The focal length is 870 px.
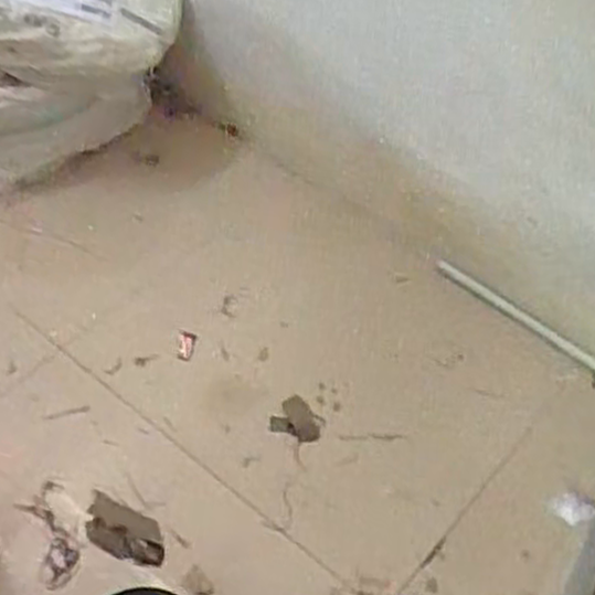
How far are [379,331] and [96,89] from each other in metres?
0.56

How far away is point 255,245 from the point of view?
1395mm

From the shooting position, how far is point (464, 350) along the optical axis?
1301 mm

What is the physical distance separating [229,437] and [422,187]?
1.577 feet

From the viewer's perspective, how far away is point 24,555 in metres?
1.05

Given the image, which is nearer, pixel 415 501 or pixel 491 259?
pixel 415 501

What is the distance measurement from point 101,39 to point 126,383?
0.49 m

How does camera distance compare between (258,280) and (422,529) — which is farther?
(258,280)

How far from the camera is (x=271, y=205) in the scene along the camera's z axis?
1.43 metres

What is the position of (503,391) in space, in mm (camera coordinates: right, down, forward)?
(301, 137, 1276)

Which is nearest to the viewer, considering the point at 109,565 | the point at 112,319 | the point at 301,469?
the point at 109,565

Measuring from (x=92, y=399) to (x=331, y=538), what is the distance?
378mm

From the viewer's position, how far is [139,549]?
1.06 meters

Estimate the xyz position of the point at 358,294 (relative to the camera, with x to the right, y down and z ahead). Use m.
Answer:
(0.093, -0.005, 1.346)

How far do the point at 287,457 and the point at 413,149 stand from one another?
49.3 cm

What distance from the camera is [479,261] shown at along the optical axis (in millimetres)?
1330

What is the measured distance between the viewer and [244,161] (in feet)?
4.78

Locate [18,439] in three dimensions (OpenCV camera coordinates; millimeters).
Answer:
(-368, 188, 1138)

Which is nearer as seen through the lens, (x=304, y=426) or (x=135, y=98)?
(x=304, y=426)

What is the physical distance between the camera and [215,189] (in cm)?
144.4

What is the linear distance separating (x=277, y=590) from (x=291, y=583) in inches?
0.76

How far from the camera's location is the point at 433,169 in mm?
1305

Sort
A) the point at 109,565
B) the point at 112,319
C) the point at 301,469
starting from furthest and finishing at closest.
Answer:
the point at 112,319 > the point at 301,469 > the point at 109,565
